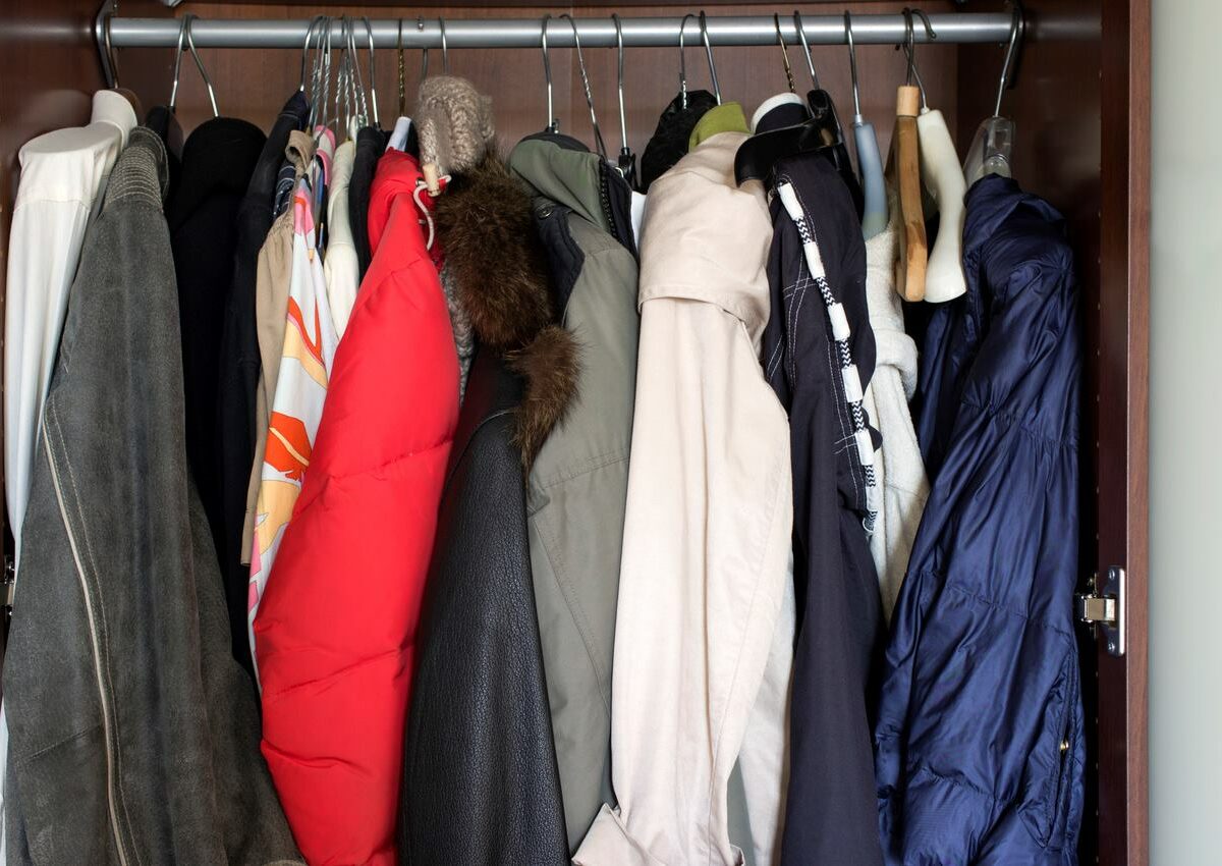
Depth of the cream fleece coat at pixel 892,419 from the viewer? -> about 154.7 cm
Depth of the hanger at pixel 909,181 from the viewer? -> about 158.4 cm
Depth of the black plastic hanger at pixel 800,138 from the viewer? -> about 148.2 cm
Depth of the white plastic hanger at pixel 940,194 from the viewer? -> about 158.8 cm
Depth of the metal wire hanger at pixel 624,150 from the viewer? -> about 165.8 cm
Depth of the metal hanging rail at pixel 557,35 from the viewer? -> about 164.2 cm
